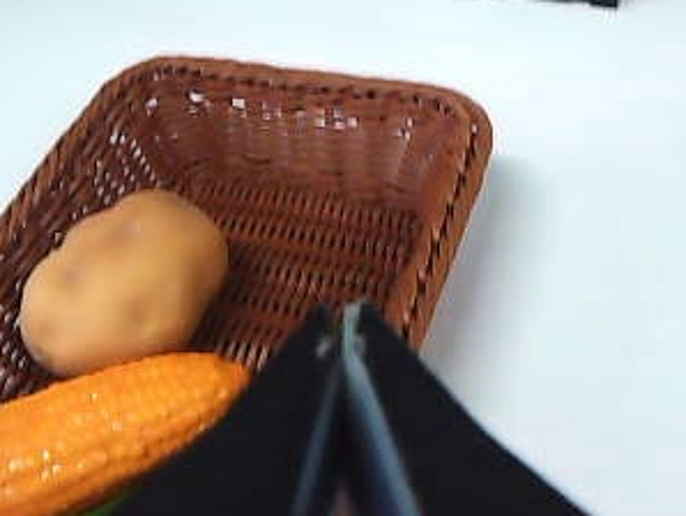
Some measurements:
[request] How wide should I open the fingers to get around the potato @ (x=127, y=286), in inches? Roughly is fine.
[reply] 3 in.
